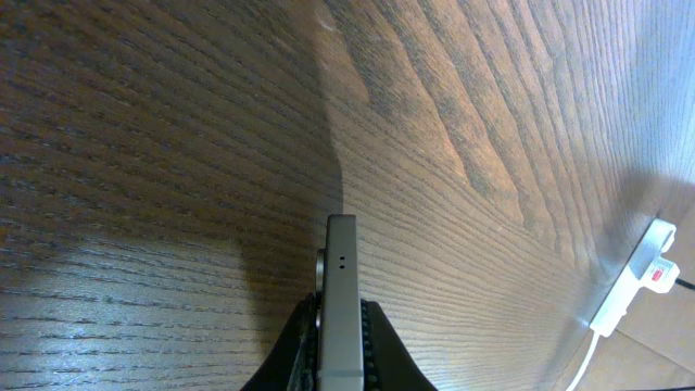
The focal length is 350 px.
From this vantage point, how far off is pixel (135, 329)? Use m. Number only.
0.088
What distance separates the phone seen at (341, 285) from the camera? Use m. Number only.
0.088
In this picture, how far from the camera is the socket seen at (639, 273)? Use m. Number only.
0.552
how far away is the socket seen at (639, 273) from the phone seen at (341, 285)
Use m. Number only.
0.660
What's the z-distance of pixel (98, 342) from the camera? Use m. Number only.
0.083
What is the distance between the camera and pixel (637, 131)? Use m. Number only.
0.308
